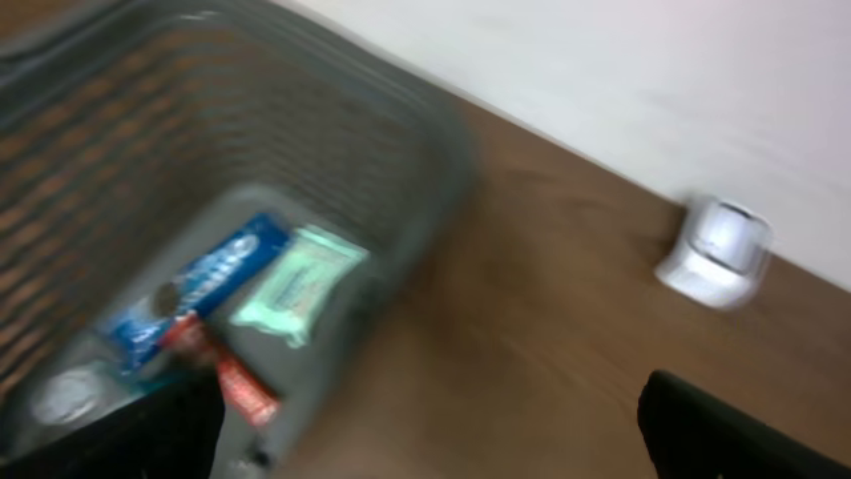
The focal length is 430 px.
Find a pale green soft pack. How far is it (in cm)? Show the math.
Pixel: (282, 306)
Edge pixels: (267, 333), (333, 235)
Size in the image = √((333 - 267)² + (333 - 235)²) = 118 px
True size ≈ 13.3 cm
Depth = focal length × true size / size in the image = 430 × 13.3 / 118 = 48.5 cm
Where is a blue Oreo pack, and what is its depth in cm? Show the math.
Pixel: (208, 280)
Edge pixels: (181, 268), (212, 310)
Size in the image = √((212 - 181)² + (310 - 268)²) = 52 px
True size ≈ 5.7 cm
Depth = focal length × true size / size in the image = 430 × 5.7 / 52 = 47.1 cm
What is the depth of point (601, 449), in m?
0.49
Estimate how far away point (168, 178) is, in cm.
43.3
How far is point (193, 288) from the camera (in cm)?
44.9
